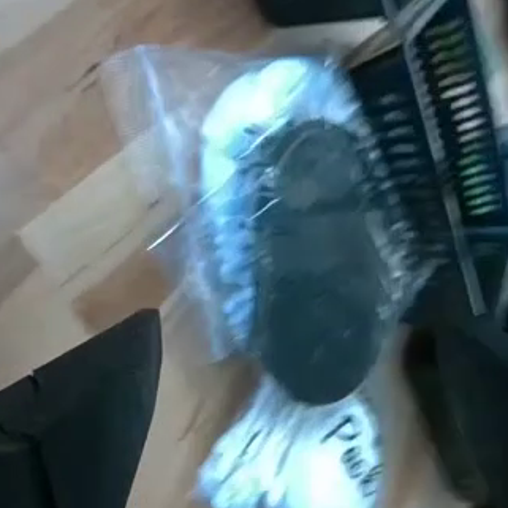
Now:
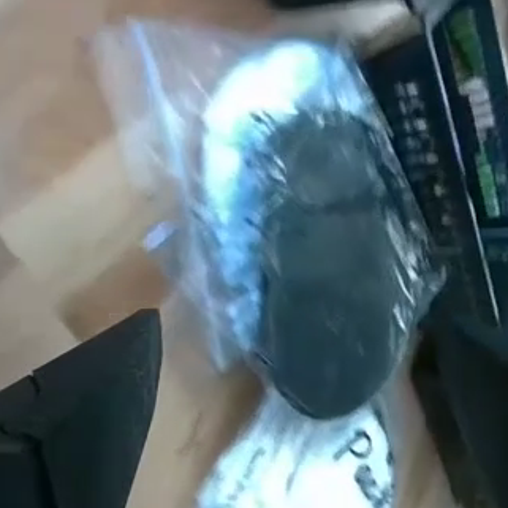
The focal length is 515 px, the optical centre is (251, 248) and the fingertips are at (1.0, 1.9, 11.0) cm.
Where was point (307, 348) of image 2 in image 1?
[298, 340]
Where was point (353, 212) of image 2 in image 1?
[341, 214]
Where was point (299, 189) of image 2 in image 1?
[289, 194]
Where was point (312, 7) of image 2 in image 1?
[304, 24]
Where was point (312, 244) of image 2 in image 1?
[302, 244]
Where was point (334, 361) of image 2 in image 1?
[324, 352]
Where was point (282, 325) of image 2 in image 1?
[275, 318]
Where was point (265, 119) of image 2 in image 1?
[256, 131]
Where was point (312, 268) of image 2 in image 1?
[302, 265]
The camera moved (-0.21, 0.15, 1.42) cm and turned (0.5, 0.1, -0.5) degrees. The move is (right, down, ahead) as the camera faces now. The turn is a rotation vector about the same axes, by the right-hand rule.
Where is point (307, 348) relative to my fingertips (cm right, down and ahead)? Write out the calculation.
Match in image 1: (298, 340)
Lens distortion: small
With the camera's turn undone = (298, 340) rotated by (-0.5, -0.1, 0.5) degrees = (296, 345)
Disparity in x = 296 − 307 = -11 px
Pixels from centre = 296 − 251 = 45 px
Depth = (focal length × move right − pixels from centre × move ahead) ÷ disparity = (515 × (-0.21) − 45 × 1.42) ÷ (-11) = (-108.15 − 63.9) ÷ (-11) = -172.05 ÷ (-11) = 15.6 cm
Right of the camera = (x − centre x) × depth ÷ focal length = (307 − 251) × 15.6 ÷ 515 = 1.7 cm
Down from the camera = (y − centre y) × depth ÷ focal length = (348 − 248) × 15.6 ÷ 515 = 3.0 cm
From the fingertips = (right, down, depth) − fingertips = (1.7, 3.0, 15.6) − (1.0, 1.9, 11.0) = (0.7, 1.1, 4.6) cm
Would closing now pinch that exact spot? no
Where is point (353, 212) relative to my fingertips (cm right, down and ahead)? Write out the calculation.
Match in image 1: (341, 214)
Lens distortion: small
With the camera's turn undone = (341, 214) rotated by (-0.5, -0.1, 0.5) degrees = (340, 219)
Disparity in x = 340 − 353 = -13 px
Pixels from centre = 340 − 251 = 89 px
Depth = (focal length × move right − pixels from centre × move ahead) ÷ disparity = (515 × (-0.21) − 89 × 1.42) ÷ (-13) = (-108.15 − 126.38) ÷ (-13) = -234.53 ÷ (-13) = 18.0 cm
Right of the camera = (x − centre x) × depth ÷ focal length = (353 − 251) × 18.0 ÷ 515 = 3.6 cm
Down from the camera = (y − centre y) × depth ÷ focal length = (212 − 248) × 18.0 ÷ 515 = -1.3 cm
From the fingertips = (right, down, depth) − fingertips = (3.6, -1.3, 18.0) − (1.0, 1.9, 11.0) = (2.6, -3.2, 7.0) cm
Would closing now pinch that exact spot? no
